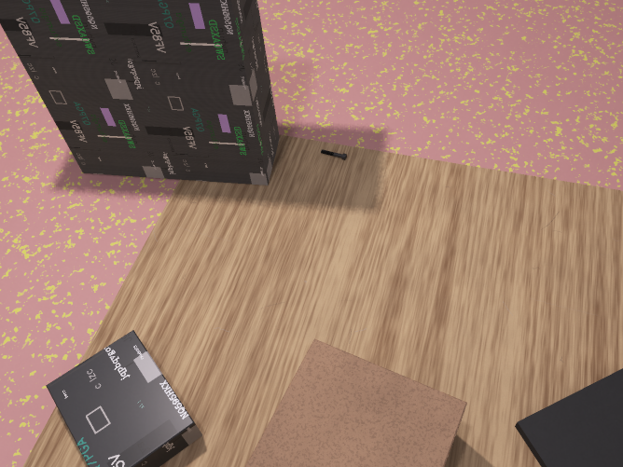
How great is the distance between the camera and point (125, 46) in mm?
468

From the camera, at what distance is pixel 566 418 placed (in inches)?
16.46

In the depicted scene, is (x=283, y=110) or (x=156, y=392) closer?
(x=156, y=392)

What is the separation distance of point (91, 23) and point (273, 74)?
249mm

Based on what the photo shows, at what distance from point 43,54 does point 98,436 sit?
292 millimetres

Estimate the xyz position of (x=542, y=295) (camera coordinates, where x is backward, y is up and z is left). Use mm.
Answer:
(-486, -50, -184)

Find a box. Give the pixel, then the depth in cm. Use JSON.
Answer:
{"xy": [122, 414], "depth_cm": 42.6}

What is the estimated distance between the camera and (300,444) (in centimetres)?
37.1

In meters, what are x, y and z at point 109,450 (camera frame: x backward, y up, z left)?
(-0.412, -0.144, 0.134)

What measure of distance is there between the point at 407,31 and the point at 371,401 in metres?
0.468

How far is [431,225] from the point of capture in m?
0.535

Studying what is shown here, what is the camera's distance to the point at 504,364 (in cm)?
45.4

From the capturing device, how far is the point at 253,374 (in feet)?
1.526

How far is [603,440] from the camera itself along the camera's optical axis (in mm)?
407

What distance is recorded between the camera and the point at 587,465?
15.70 inches

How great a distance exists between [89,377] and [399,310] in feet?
0.776
